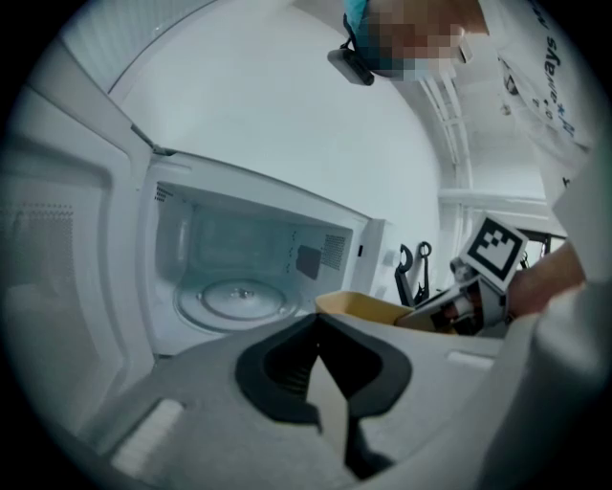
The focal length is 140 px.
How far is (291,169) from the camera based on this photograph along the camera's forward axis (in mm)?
524

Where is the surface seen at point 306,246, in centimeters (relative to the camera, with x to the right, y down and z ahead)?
(-0.8, 0.5, 37.9)

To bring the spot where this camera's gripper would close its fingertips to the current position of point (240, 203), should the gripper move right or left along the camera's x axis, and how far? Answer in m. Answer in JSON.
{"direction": "left", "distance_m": 0.102}

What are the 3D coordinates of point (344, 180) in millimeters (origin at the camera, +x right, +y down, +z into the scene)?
(177, -324, 682)

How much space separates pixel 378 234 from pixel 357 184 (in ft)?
1.916

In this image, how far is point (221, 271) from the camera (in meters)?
0.356

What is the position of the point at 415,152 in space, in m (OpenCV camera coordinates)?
(1.140, -0.991, 1.191)

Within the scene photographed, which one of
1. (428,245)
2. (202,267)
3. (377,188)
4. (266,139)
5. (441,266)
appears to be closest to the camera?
(202,267)

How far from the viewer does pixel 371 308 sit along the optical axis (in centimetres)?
20.5

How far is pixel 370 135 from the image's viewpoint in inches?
30.05

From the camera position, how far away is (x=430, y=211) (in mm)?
1562

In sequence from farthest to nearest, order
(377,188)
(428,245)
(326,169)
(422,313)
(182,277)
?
(428,245) > (377,188) > (326,169) > (182,277) > (422,313)

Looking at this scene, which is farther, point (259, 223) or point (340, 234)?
point (259, 223)

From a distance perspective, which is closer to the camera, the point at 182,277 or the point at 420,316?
the point at 420,316

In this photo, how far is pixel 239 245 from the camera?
15.19 inches

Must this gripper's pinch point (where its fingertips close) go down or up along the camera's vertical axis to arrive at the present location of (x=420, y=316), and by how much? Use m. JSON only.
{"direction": "down", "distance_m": 0.034}

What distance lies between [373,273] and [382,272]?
1.22 inches

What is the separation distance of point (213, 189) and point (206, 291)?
222 mm

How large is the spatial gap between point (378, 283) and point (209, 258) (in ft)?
1.362

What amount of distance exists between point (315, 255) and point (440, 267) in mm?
2595

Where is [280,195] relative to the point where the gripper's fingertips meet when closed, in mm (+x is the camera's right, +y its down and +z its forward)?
(-44, -114, 62)

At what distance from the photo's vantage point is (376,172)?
82.0 centimetres

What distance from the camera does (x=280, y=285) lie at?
37.6 centimetres

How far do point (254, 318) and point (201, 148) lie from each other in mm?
505

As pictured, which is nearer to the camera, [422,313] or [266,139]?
[422,313]

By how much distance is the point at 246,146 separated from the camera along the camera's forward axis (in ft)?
1.372

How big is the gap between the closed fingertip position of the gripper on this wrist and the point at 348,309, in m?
0.135
